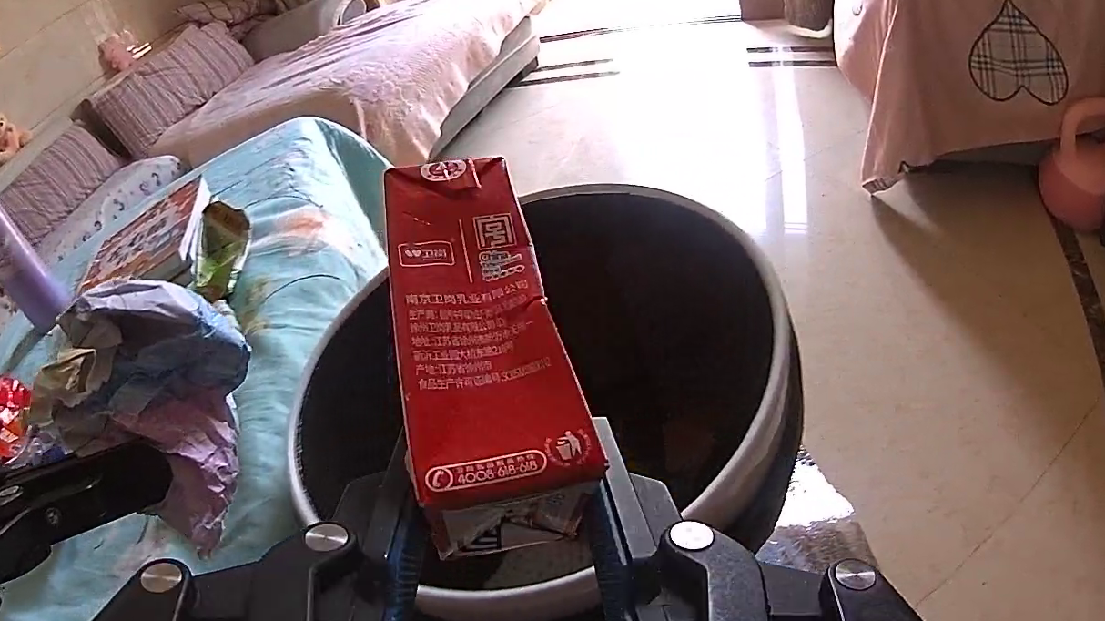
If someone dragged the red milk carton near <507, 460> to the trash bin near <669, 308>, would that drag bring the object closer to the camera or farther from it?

farther

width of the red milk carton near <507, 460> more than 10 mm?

yep

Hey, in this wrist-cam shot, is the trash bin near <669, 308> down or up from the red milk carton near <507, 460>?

up

